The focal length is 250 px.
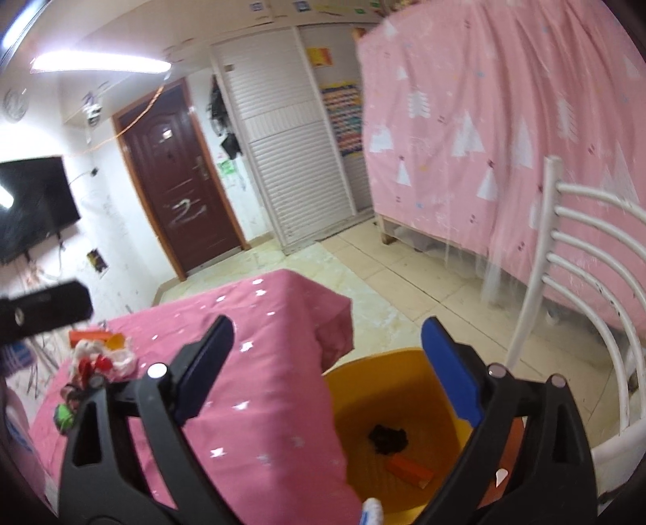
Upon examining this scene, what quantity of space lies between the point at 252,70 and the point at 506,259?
2.103 meters

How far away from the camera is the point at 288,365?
20.8cm

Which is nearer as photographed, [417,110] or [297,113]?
[417,110]

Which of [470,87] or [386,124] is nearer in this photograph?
[470,87]

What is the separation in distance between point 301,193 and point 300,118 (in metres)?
0.639

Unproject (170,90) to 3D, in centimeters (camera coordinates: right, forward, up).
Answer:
(-159.1, 172.0, 166.2)

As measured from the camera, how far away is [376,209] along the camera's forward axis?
1669mm

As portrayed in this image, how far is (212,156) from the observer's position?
2.142 metres

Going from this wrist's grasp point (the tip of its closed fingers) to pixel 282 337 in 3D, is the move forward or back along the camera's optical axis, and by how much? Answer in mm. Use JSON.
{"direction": "forward", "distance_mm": 108}

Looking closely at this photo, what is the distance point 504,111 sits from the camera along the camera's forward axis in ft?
2.155

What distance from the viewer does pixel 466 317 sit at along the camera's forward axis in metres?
1.017

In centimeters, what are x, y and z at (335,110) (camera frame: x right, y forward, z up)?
(6.4, 191.1, 126.5)

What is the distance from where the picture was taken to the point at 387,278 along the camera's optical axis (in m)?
1.480

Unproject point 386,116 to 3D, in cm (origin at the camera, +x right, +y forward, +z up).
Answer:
(34.8, 128.6, 81.9)

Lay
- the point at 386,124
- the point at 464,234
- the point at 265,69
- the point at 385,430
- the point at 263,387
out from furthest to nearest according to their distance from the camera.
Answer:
the point at 265,69 > the point at 386,124 > the point at 464,234 > the point at 385,430 > the point at 263,387

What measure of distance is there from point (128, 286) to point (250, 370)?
225.9cm

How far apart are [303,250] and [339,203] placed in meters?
0.523

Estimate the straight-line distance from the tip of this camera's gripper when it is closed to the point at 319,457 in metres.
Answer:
0.129

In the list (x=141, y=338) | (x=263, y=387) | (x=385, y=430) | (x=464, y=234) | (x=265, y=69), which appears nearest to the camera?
(x=263, y=387)

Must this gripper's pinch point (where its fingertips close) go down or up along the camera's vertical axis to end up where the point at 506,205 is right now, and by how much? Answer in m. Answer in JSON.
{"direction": "up", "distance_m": 0.234}

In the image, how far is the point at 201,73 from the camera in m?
1.743

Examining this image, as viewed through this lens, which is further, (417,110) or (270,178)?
(270,178)

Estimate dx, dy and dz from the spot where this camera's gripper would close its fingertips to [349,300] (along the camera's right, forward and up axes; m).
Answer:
(0.038, 0.324, -0.047)

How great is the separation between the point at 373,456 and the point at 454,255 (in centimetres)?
108.0

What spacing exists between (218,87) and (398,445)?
89.56 inches

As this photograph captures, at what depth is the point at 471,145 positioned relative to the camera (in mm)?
883

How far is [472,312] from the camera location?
1.026 meters
